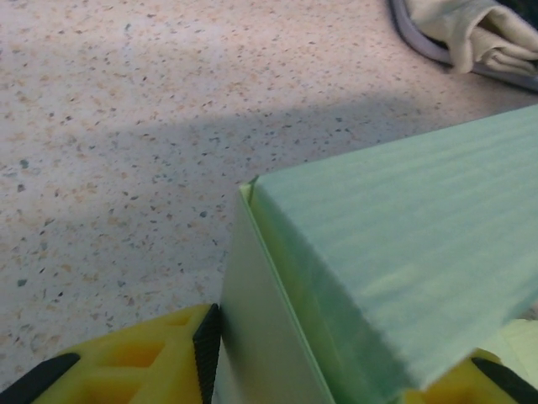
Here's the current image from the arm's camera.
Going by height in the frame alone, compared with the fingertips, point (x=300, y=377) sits lower.
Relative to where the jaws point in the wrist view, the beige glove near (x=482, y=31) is 76 millimeters up.
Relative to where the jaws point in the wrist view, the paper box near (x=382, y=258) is 36 millimeters up.
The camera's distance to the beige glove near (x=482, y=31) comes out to 238 millimeters.
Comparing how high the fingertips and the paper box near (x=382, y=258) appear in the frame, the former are lower.
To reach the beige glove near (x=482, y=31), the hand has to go right.
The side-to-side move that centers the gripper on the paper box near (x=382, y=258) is 20 millimeters right.
